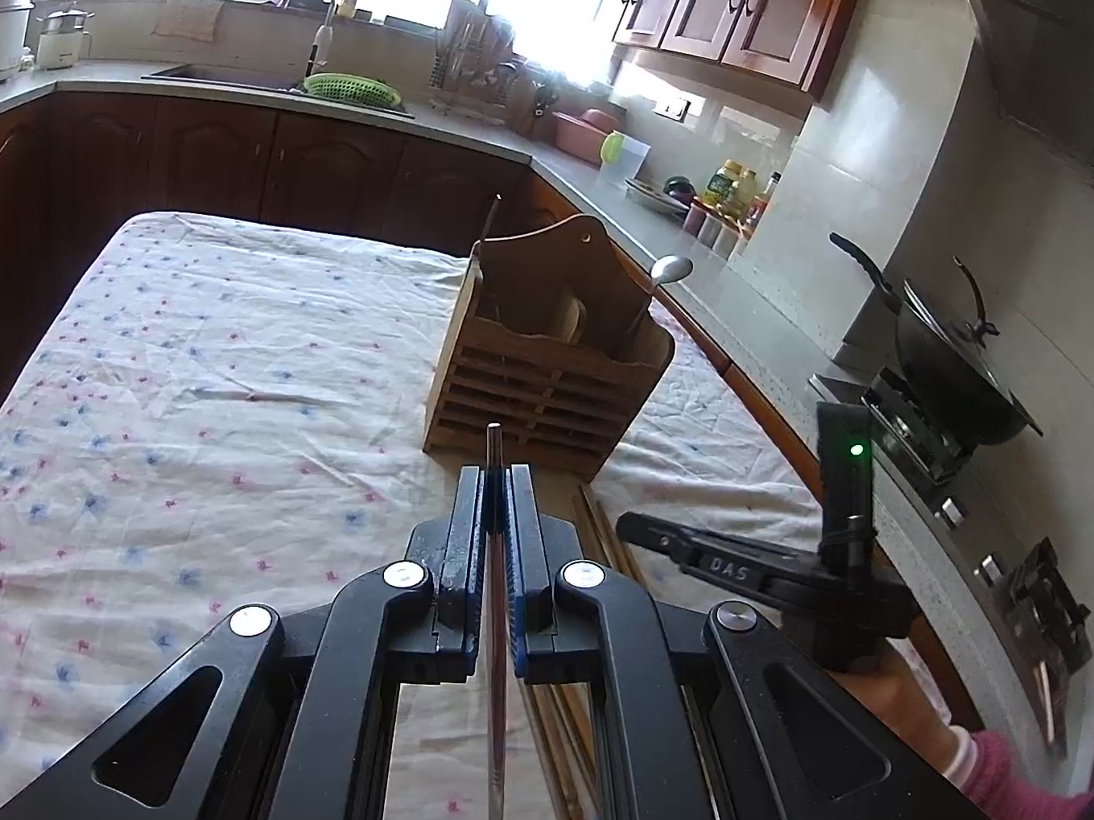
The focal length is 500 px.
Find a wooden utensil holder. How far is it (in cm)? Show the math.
Location: (563, 401)
Edge pixels: (535, 462), (579, 215)
Apparent size = √((579 − 535)² + (462 − 215)²) = 251 px
True size ≈ 18.5 cm
Depth = focal length × true size / apparent size = 500 × 18.5 / 251 = 36.9 cm
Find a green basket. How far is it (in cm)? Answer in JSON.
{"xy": [327, 84], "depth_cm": 119.3}
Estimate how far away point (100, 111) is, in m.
0.895
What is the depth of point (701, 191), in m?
1.430
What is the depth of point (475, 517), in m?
0.094
